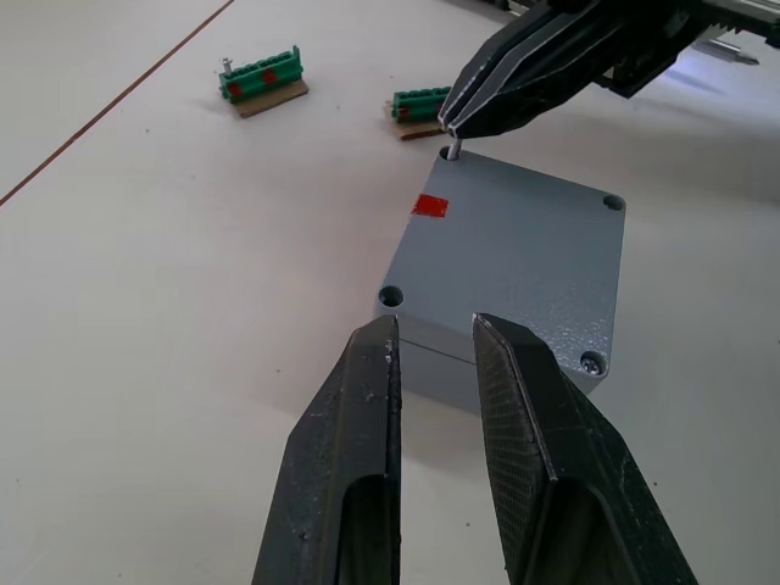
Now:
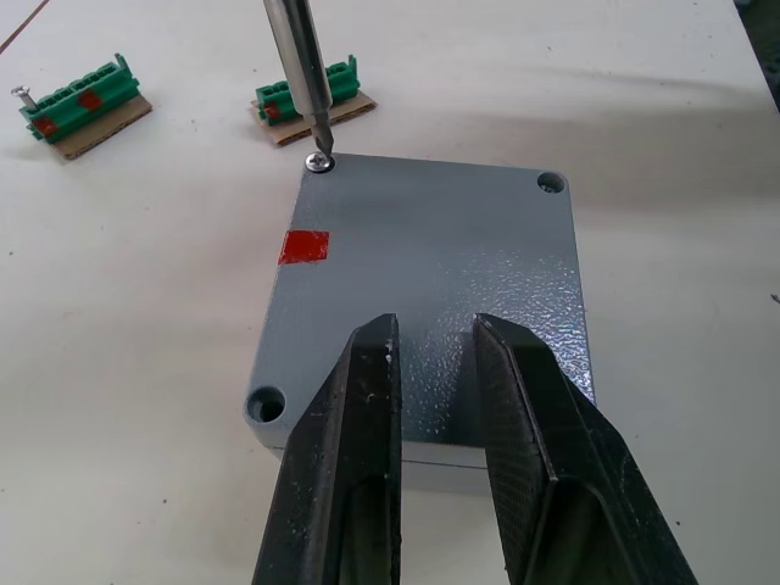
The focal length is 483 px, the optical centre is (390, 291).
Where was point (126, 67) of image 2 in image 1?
[298, 57]
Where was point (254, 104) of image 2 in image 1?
[388, 103]
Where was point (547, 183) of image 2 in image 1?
[610, 203]
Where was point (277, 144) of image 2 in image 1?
[400, 138]
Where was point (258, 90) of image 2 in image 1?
[396, 94]
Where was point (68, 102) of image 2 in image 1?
[253, 75]
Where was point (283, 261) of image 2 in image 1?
[414, 212]
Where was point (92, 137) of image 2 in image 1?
[263, 104]
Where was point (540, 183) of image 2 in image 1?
[605, 202]
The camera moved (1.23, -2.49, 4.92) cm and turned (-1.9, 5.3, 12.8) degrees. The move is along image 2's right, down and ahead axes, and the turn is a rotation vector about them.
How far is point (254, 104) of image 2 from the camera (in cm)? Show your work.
In image 1: (388, 103)
Lens distortion: small
Corrected for the turn = (388, 103) rotated by (1.9, -5.3, -12.8) degrees = (299, 93)
Parallax in x = 299 - 254 = 45 px
Pixels from centre = 299 - 390 = -91 px
Depth = (focal length * move right - pixels from centre * move ahead) / parallax = (483 * 1.23 - (-91) * 4.92) / 45 = (594.09 - (-447.72)) / 45 = 1041.81 / 45 = 23.2 cm
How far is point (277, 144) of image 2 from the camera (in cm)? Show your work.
In image 1: (400, 138)
Lens distortion: small
Corrected for the turn = (400, 138) rotated by (1.9, -5.3, -12.8) degrees = (319, 126)
Parallax in x = 319 - 277 = 42 px
Pixels from centre = 319 - 390 = -71 px
Depth = (focal length * move right - pixels from centre * move ahead) / parallax = (483 * 1.23 - (-71) * 4.92) / 42 = (594.09 - (-349.32)) / 42 = 943.41 / 42 = 22.5 cm
